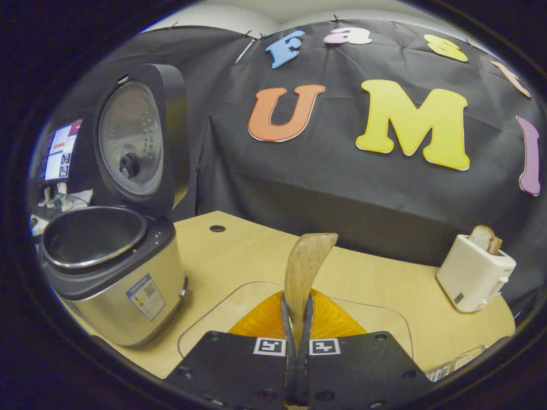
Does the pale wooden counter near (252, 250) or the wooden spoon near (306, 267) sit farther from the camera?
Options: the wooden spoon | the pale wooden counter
the pale wooden counter
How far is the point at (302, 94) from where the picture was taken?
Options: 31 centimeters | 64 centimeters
64 centimeters
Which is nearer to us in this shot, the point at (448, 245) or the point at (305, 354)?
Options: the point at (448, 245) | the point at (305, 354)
the point at (305, 354)
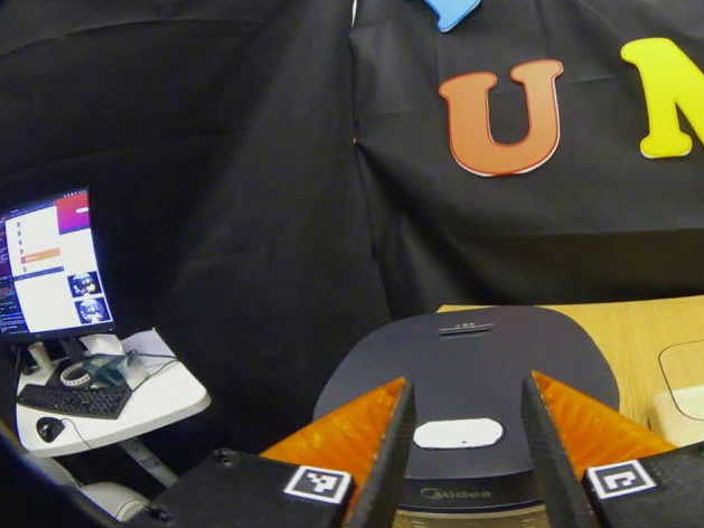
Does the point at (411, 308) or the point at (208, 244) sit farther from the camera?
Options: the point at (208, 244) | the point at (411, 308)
the point at (411, 308)
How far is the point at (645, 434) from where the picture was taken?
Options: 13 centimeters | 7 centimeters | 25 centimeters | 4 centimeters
7 centimeters
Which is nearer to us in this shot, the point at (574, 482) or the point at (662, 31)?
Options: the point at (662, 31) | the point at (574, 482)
the point at (574, 482)
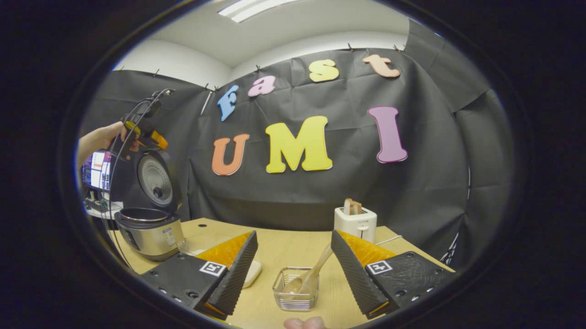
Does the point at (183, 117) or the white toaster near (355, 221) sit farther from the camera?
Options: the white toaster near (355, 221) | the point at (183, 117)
the point at (183, 117)
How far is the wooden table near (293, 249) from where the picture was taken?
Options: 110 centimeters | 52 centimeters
52 centimeters
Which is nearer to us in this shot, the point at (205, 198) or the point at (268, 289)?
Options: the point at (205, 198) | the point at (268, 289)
the point at (268, 289)
